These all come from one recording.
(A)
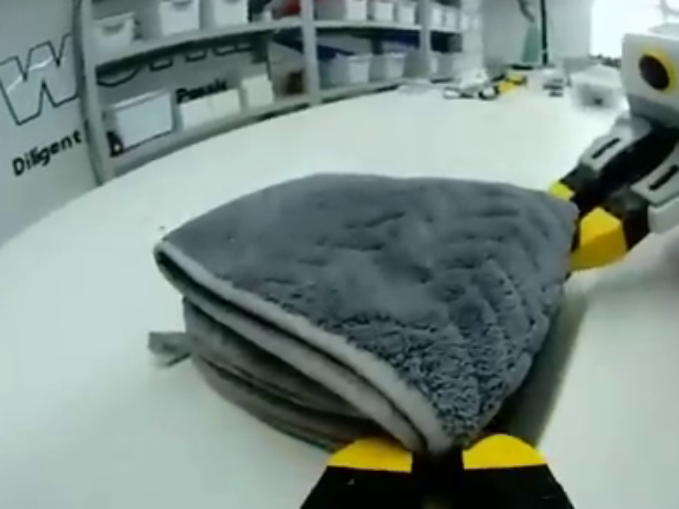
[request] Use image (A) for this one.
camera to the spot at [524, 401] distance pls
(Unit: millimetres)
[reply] 135
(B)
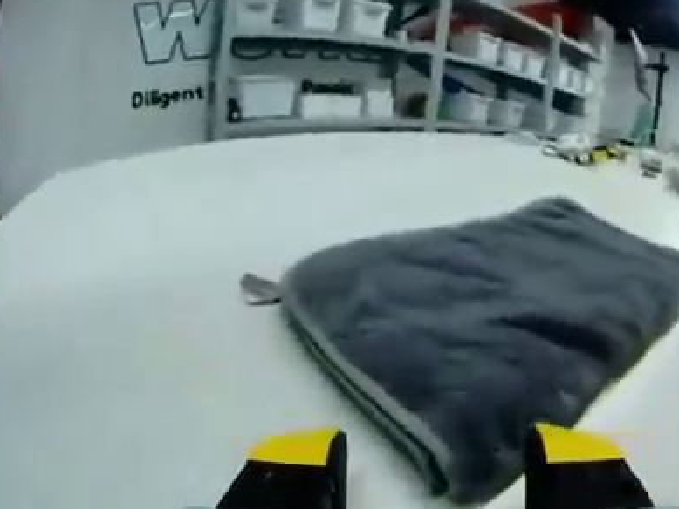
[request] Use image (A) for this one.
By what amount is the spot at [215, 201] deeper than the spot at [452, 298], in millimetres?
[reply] 335
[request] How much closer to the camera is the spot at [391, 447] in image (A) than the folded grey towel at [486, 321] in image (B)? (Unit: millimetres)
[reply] 69
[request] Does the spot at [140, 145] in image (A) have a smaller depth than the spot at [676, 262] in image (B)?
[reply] No
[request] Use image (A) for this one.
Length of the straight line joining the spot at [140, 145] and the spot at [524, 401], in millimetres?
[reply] 2538
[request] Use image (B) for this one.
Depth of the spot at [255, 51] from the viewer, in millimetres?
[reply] 2559
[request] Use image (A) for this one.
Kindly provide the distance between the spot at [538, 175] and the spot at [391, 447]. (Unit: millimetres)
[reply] 377
